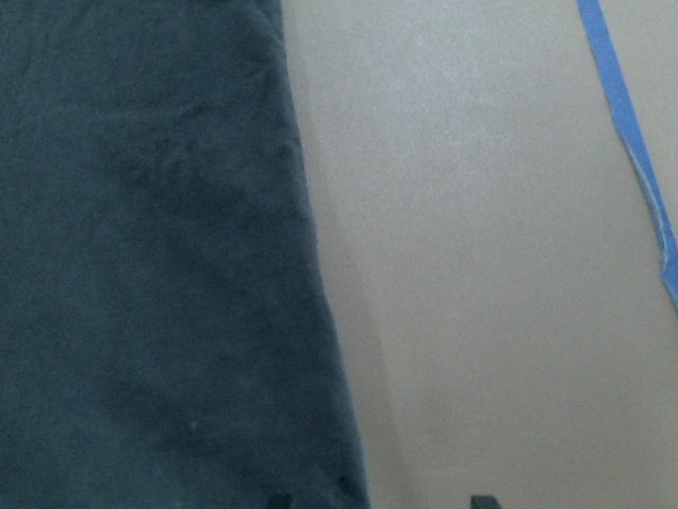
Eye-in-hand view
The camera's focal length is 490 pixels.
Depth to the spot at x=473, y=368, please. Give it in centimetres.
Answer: about 17.8 centimetres
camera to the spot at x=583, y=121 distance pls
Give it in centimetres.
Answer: about 20.6 centimetres
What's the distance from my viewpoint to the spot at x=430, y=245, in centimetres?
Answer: about 19.5 centimetres
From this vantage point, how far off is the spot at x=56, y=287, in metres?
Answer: about 0.201 metres
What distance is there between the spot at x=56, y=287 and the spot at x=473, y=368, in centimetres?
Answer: about 16.8 centimetres
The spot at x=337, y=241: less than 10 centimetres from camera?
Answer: no
